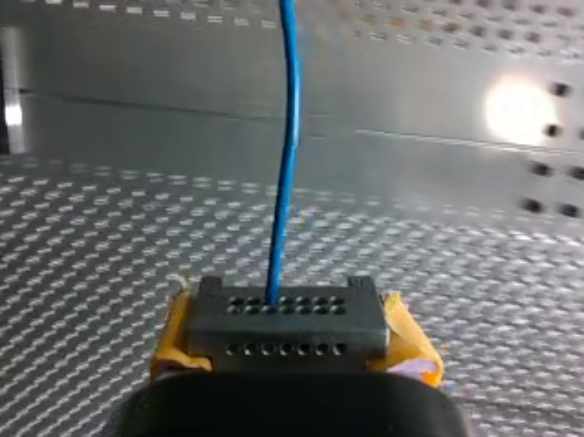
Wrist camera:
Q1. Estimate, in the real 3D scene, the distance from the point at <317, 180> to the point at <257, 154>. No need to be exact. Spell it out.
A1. five centimetres

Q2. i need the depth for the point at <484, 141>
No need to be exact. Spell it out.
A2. forty-three centimetres

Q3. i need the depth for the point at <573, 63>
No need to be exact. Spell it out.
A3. forty-two centimetres

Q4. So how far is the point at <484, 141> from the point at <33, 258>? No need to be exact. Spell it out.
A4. thirty-eight centimetres

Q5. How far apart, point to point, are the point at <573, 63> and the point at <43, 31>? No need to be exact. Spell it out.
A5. forty centimetres

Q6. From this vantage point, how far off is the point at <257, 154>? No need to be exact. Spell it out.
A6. forty-four centimetres

